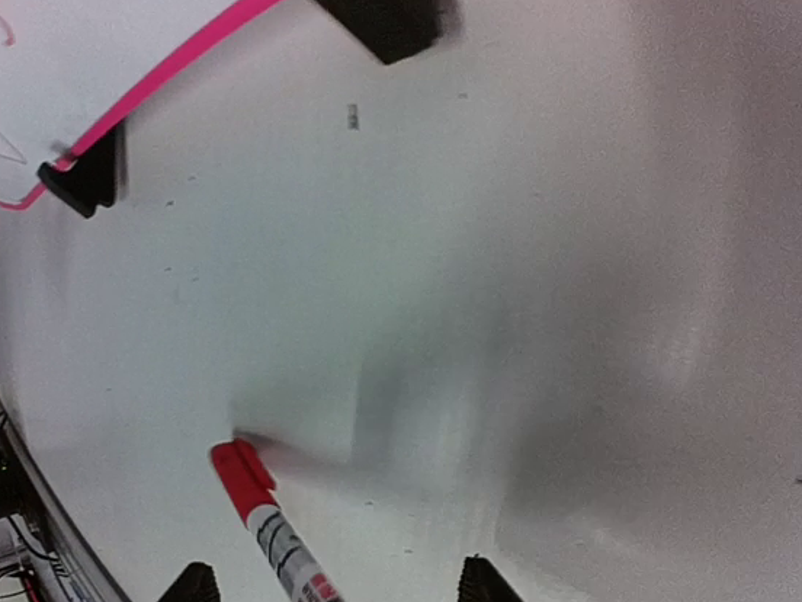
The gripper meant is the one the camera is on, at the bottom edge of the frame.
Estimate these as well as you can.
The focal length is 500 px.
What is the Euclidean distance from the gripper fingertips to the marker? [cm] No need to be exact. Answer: 6 centimetres.
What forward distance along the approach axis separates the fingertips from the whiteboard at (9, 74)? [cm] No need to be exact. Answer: 9 centimetres.
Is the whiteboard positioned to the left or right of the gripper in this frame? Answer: Left.
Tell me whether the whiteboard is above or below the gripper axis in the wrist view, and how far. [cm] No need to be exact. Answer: Up 11 centimetres.
